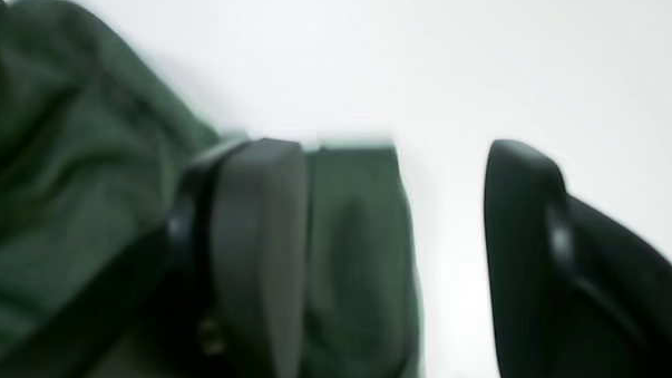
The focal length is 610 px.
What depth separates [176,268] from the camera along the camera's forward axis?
87 millimetres

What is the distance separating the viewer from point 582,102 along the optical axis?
0.229 metres

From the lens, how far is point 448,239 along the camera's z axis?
0.226 m

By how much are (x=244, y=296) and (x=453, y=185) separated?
15.3 cm

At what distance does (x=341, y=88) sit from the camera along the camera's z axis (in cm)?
23.5

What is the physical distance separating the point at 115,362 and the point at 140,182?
154 millimetres

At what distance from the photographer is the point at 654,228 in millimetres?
221

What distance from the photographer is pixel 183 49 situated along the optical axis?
0.240 meters

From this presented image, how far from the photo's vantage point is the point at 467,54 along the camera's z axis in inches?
9.21

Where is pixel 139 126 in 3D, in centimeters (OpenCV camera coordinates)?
(-6.6, -2.1, 22.3)

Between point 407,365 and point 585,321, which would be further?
point 407,365

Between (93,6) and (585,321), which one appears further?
(93,6)

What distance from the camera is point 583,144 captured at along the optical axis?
227 mm

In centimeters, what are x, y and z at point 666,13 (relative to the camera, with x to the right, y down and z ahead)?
(13.2, -7.0, 23.0)

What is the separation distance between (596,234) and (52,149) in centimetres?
19.8

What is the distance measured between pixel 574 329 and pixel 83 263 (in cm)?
17.8

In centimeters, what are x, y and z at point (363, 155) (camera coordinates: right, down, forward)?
(1.1, -1.2, 21.9)

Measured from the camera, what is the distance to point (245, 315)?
88 mm

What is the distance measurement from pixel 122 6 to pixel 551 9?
0.162m

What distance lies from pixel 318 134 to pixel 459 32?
67mm

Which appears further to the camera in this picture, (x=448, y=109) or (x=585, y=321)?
(x=448, y=109)
